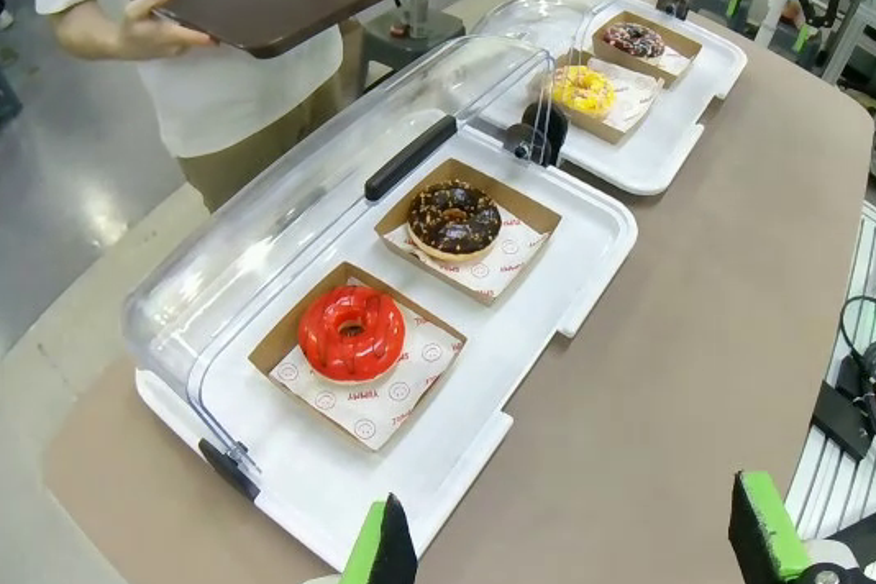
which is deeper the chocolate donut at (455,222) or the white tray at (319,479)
chocolate donut

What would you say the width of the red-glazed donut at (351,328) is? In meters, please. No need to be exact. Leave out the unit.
0.09

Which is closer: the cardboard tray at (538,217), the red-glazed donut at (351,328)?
red-glazed donut

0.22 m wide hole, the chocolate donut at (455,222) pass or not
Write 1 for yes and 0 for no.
1

